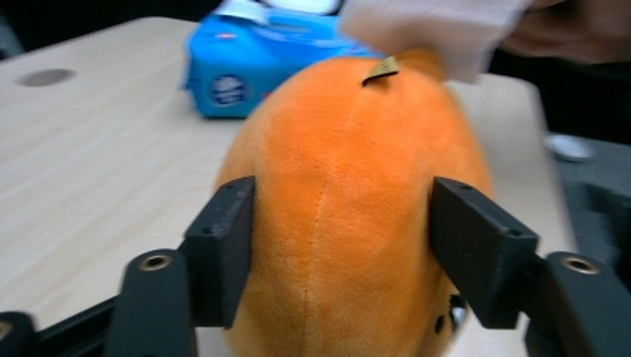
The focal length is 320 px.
A string stretched from the orange plush toy seen at <350, 201> to the wipe seen at <432, 29> would measure 3.6 in.
Seen from the camera, the wipe seen at <432, 29> lies at a depth of 5.2 in.
Of the orange plush toy seen at <350, 201> and pixel <462, 153>, the one sitting further away is pixel <462, 153>.
Looking through the camera, pixel <359, 115> is about 3.6 in away.
From where the picture was taken, pixel <222, 249> is about 2.6 in away.
The front-to-back separation from pixel <430, 253> back to pixel <593, 173> is 45.5 in.
